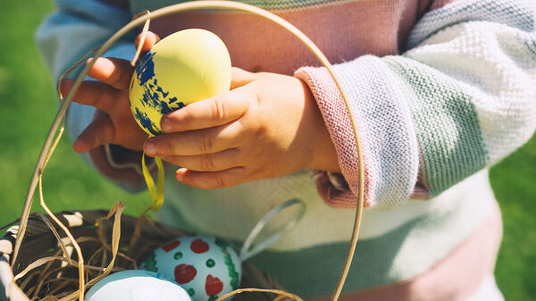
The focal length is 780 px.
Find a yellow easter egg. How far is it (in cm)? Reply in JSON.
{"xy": [178, 75], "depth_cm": 39.5}
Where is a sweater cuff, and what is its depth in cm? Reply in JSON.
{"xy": [371, 133], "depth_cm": 43.1}
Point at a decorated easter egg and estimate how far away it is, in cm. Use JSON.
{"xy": [137, 287], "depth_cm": 41.1}
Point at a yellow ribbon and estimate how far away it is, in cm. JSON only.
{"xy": [150, 183], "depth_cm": 45.2}
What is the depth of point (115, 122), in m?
0.46
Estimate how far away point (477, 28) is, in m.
0.45
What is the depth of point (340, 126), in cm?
42.7
